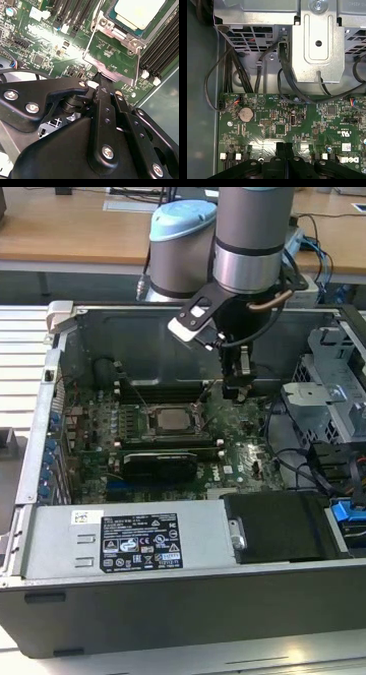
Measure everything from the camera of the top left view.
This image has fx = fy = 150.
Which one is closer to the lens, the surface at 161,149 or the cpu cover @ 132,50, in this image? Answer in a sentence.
Of the surface at 161,149 and the cpu cover @ 132,50, nearest the camera position is the surface at 161,149.
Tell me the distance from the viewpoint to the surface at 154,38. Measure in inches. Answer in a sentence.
The surface at 154,38 is at a depth of 7.1 in.
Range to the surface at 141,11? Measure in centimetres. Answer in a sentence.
The surface at 141,11 sits 15.8 cm from the camera.
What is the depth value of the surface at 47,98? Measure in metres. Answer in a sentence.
From the lens, the surface at 47,98 is about 0.084 m away.
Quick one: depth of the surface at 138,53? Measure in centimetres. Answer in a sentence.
From the viewpoint of this photo, the surface at 138,53 is 19.0 cm away.
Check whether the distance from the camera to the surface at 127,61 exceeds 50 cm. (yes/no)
No.
